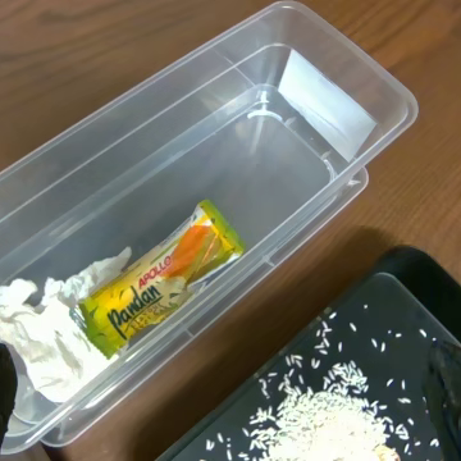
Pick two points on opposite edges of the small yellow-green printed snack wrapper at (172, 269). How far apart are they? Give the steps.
True size ≈ 13.1 cm
Opposite edges: (89, 339), (227, 224)
Apparent size = sqrt((227 - 89)^2 + (339 - 224)^2) = 180 px
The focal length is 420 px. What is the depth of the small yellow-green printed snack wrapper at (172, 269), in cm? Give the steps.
Distance from the camera = focal length * true size / apparent size = 420 * 13.1 / 180 = 30.6 cm
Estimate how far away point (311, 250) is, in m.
0.343
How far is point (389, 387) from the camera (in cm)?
30.0
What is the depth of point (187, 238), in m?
0.320
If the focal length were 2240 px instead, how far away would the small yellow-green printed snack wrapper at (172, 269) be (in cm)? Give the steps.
Distance from the camera = focal length * true size / apparent size = 2240 * 13.1 / 180 = 163.0 cm
